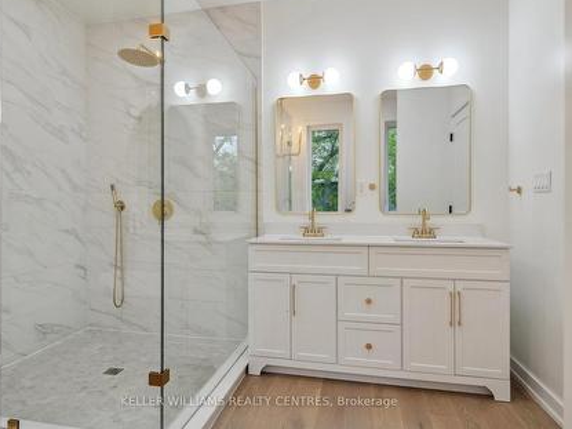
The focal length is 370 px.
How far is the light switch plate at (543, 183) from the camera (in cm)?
200.0
